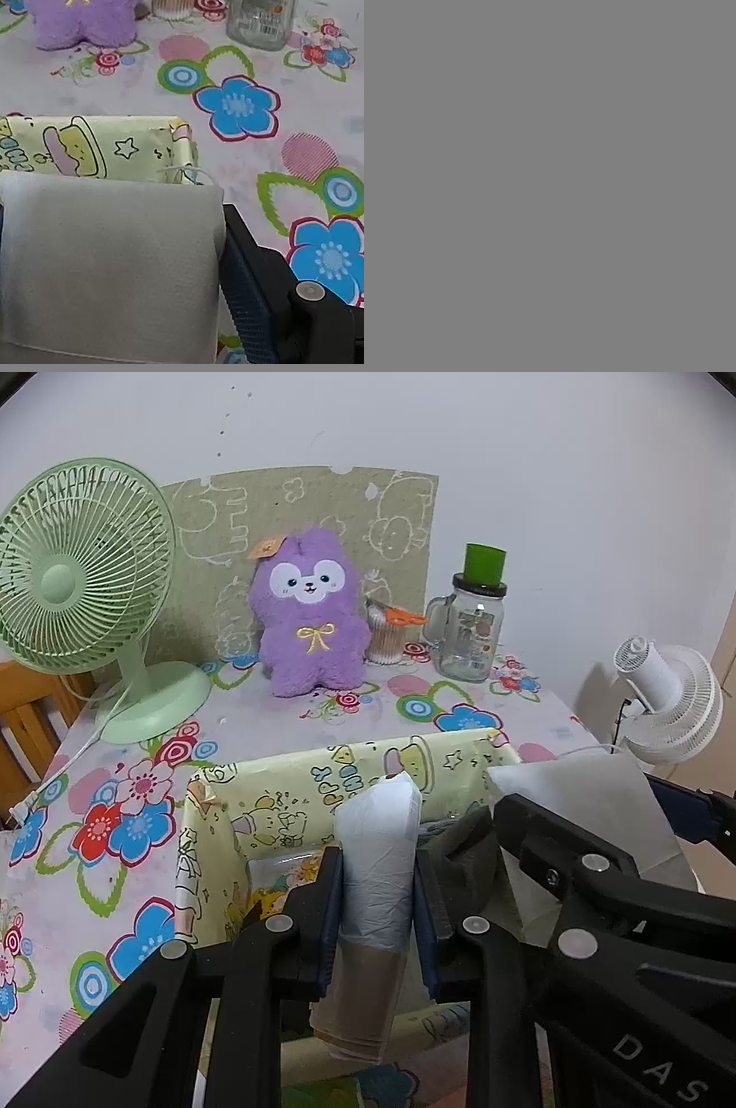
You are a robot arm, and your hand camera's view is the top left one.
direct distance the surface at column 273, row 128–the white soft tissue pack @ column 107, row 276: 29 centimetres
the surface at column 188, row 350 camera distance: 9 centimetres
camera distance the surface at column 186, row 106 minus the white soft tissue pack @ column 107, row 276: 27 centimetres
the surface at column 213, row 282 z distance from camera: 10 centimetres
more remote of the surface at column 115, row 245 and the surface at column 90, row 155: the surface at column 90, row 155
farther of the surface at column 263, row 346 and the surface at column 273, row 128: the surface at column 273, row 128
